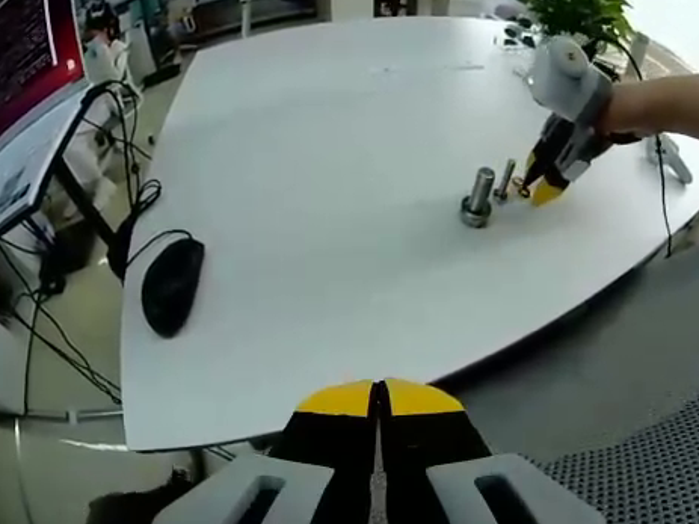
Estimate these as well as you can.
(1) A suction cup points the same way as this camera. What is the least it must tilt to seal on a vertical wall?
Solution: 55°.
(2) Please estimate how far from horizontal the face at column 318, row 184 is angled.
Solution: 0°.
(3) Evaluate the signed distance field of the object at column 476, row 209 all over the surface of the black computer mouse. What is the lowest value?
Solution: 288 mm.
